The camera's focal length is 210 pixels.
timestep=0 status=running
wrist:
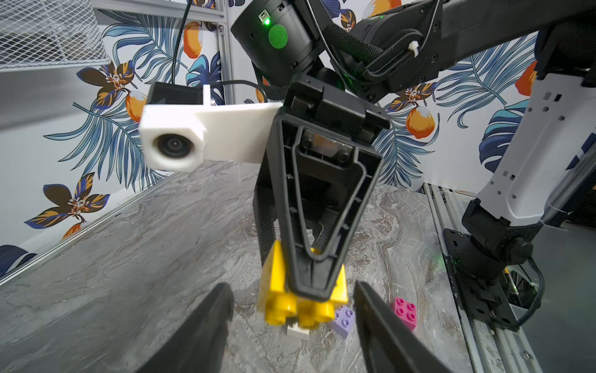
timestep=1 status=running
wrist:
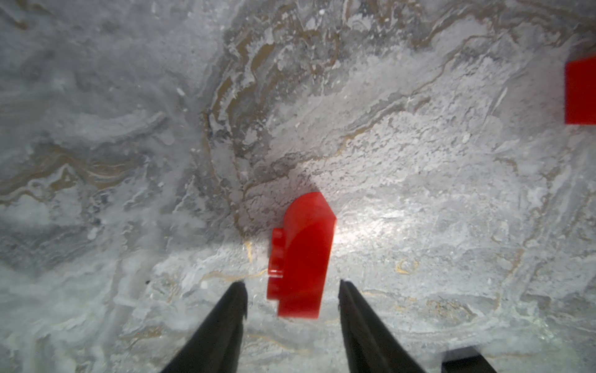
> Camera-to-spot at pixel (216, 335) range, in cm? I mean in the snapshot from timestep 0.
8.3cm
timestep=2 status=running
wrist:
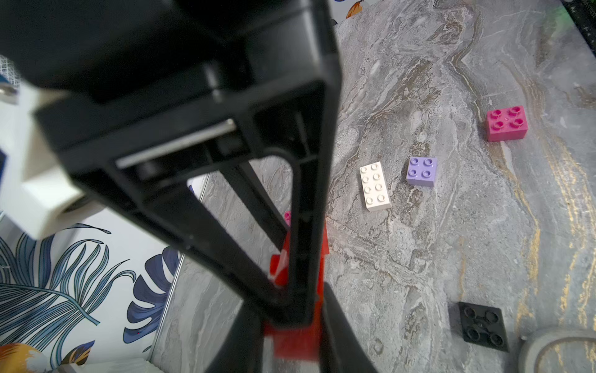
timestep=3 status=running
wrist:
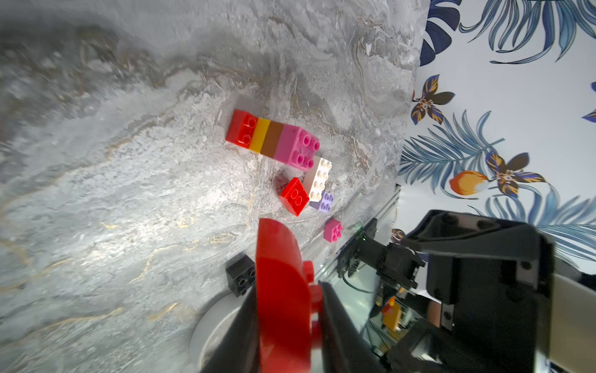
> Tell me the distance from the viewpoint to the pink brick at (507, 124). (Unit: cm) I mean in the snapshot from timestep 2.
24.7cm
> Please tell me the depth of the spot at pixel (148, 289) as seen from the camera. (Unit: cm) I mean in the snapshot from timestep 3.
19.4cm
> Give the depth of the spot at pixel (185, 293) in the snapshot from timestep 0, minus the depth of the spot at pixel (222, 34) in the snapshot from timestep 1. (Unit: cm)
25.6cm
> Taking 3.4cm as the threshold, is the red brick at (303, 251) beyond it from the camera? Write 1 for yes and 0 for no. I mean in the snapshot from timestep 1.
1
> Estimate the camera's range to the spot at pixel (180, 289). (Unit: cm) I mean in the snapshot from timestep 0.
35.5cm
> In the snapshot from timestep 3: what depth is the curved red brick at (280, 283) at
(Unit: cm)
7.6cm
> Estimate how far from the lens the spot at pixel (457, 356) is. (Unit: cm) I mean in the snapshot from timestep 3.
17.4cm
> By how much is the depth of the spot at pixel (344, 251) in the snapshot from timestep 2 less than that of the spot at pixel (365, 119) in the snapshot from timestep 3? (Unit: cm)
9.3cm
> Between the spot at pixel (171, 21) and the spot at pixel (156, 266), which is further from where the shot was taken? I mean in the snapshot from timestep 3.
the spot at pixel (156, 266)
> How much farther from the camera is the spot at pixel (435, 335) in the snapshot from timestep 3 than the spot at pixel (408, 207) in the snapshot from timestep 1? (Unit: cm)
7.1cm
